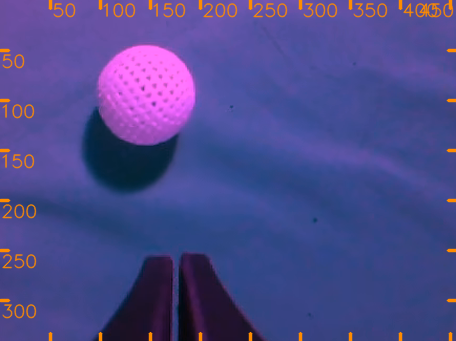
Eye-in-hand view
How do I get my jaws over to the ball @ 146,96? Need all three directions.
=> Left: 12 mm, up: 25 mm, forward: 92 mm
